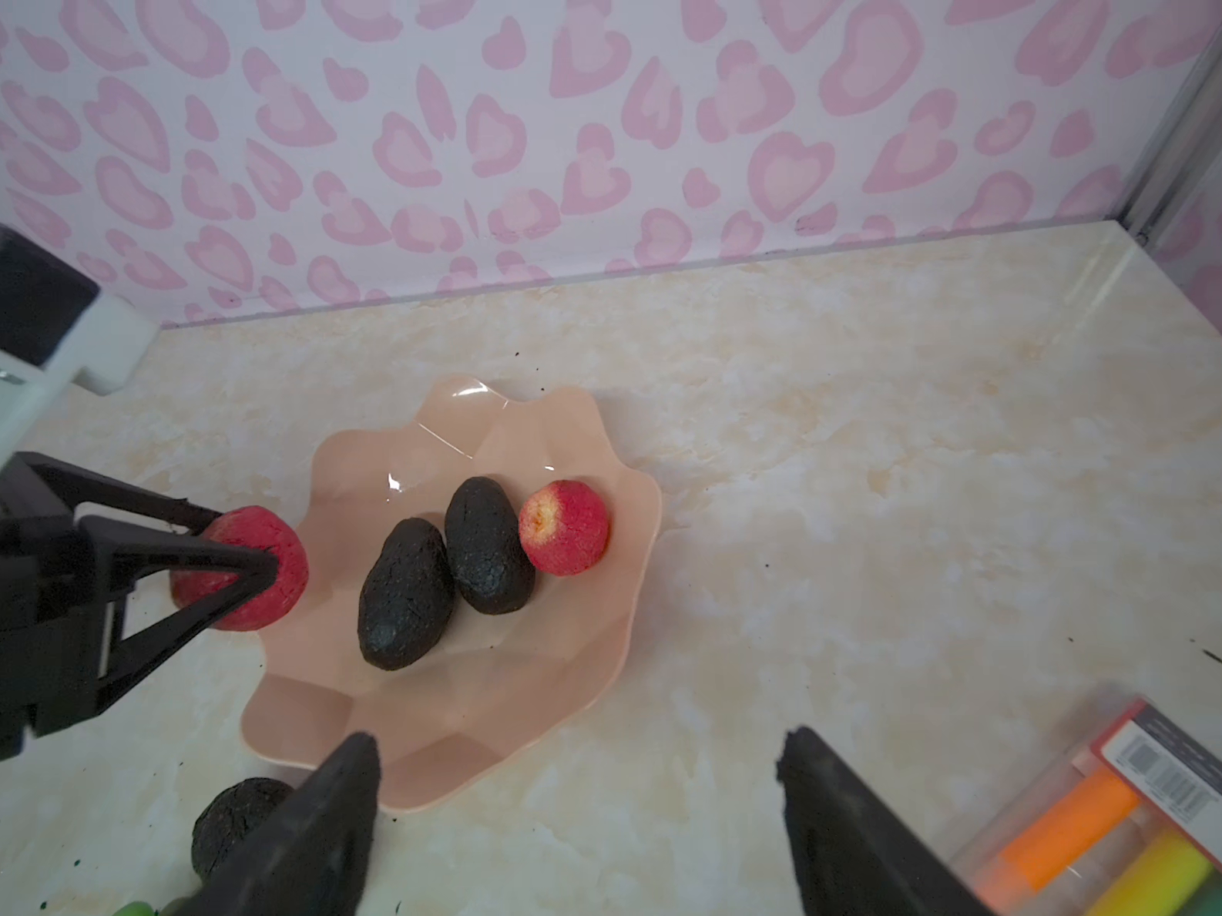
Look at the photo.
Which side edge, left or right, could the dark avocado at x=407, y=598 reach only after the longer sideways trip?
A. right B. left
A. right
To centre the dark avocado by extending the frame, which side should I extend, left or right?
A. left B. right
A. left
